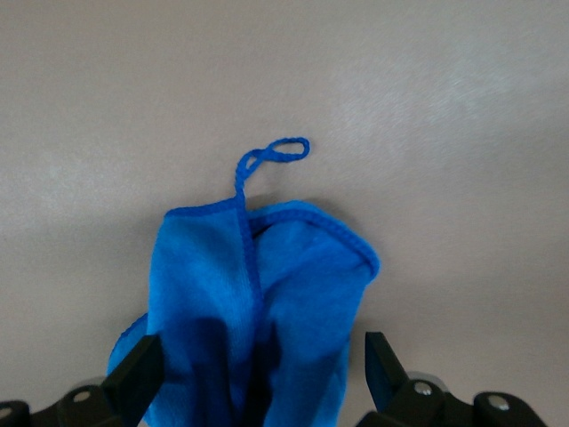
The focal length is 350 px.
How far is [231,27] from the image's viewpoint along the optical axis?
16.2 centimetres

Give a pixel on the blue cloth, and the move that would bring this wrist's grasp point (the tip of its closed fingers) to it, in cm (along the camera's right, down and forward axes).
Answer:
(259, 294), offset (-0.1, -2.6, -2.0)

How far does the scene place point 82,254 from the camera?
0.182 metres

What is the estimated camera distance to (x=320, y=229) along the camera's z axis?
6.13 inches

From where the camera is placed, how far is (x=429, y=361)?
176mm

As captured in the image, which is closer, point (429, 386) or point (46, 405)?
point (429, 386)

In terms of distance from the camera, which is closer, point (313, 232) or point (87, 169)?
point (313, 232)

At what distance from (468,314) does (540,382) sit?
5.2 centimetres

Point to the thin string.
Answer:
[280, 157]

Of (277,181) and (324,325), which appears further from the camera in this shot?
(277,181)

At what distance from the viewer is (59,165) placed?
17.7cm

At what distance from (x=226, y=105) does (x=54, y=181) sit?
9.9cm

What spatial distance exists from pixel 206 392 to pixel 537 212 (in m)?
0.172

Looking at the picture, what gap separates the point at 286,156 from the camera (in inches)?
6.60

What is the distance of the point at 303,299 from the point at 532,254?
4.53 inches

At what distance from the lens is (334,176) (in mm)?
168

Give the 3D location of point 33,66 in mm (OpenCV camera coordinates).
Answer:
(-127, -75, 171)

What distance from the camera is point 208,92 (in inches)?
6.58

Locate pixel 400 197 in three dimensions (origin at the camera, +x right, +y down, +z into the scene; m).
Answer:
(0.055, -0.009, 0.167)
